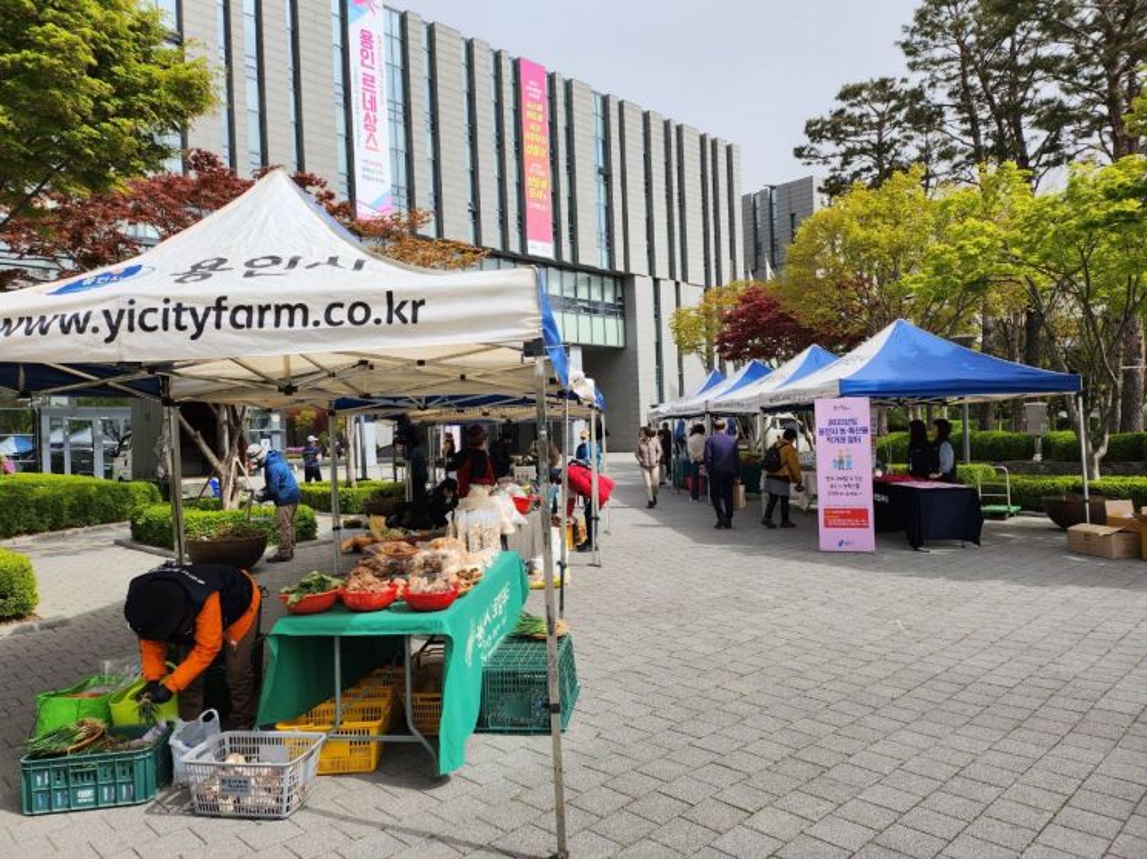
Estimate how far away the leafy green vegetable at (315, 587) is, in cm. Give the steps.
Edges: (280, 594), (342, 578)
Physical size ≈ 38.9 cm
Size in pixels = √((342 - 280)² + (594 - 578)²) = 64 px
Focal length ≈ 760 px
Distance = focal length × physical size / size in pixels = 760 × 38.9 / 64 = 461.9 cm
